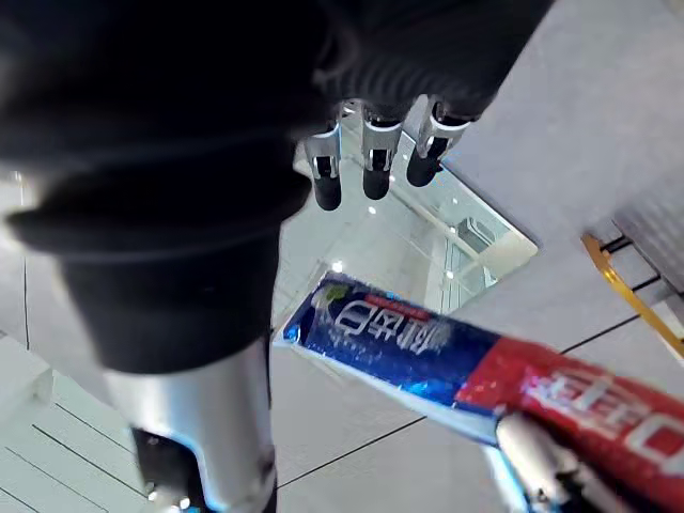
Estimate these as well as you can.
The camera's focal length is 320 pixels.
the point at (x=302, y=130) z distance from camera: 0.05 meters
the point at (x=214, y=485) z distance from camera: 0.07 meters
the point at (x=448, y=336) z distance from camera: 0.13 meters
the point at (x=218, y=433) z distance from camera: 0.07 meters
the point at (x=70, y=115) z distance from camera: 0.04 meters
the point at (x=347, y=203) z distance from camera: 0.56 meters
